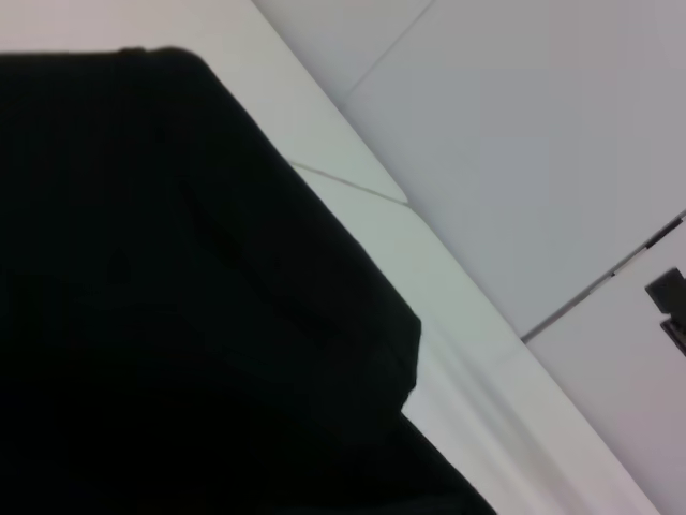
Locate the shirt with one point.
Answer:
[161, 322]

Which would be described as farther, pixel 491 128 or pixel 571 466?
pixel 491 128

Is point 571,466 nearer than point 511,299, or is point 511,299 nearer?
point 571,466

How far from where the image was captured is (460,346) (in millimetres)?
521

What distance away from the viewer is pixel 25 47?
0.331 meters

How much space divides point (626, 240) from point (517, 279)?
0.113 meters

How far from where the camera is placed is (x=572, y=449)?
1.798 feet

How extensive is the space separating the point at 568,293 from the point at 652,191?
127mm

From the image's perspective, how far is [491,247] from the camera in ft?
2.367

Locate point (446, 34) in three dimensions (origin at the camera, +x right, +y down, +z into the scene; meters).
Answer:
(0.135, -0.277, 0.805)

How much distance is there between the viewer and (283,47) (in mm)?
831

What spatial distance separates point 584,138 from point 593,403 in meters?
0.271

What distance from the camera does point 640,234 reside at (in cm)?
64.6

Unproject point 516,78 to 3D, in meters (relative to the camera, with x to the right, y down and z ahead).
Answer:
(0.203, -0.206, 0.742)

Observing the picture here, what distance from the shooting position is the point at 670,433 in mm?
622

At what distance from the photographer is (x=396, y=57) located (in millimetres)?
834

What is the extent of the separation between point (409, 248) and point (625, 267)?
0.718ft
